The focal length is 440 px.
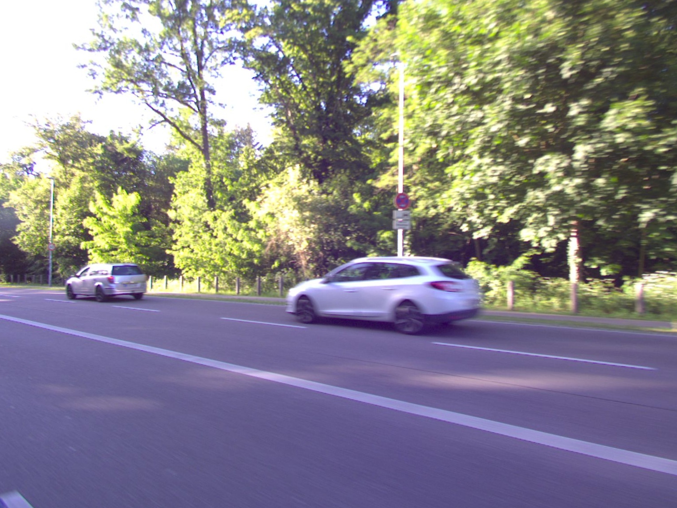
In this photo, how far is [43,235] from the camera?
38.3 metres

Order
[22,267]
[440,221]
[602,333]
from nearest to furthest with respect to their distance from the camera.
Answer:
[602,333] < [440,221] < [22,267]

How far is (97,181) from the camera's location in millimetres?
37365

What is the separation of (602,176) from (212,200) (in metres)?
23.3

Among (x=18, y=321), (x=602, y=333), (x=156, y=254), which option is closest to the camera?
(x=602, y=333)

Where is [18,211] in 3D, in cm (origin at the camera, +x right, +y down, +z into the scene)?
(-2818, -365, 3799)

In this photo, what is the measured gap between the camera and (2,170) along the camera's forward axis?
54965mm

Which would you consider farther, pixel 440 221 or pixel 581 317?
pixel 440 221

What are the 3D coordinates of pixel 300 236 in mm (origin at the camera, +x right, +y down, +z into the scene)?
(-1712, -770, 20070)

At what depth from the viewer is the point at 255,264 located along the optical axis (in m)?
24.2

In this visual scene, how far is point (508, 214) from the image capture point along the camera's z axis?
1607cm

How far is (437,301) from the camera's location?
8148 mm

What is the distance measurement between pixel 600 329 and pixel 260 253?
64.8 ft

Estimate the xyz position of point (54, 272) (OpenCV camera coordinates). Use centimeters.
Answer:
(-2490, 152, 3788)

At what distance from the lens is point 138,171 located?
1567 inches

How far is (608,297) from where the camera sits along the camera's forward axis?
13.3m

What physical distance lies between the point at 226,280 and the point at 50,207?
77.6ft

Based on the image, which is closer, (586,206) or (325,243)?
(586,206)

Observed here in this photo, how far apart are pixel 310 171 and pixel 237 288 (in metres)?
7.51

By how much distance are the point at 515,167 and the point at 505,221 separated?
6609mm

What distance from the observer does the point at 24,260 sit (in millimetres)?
42457

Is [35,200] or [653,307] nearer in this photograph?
[653,307]

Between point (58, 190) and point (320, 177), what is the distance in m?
27.6
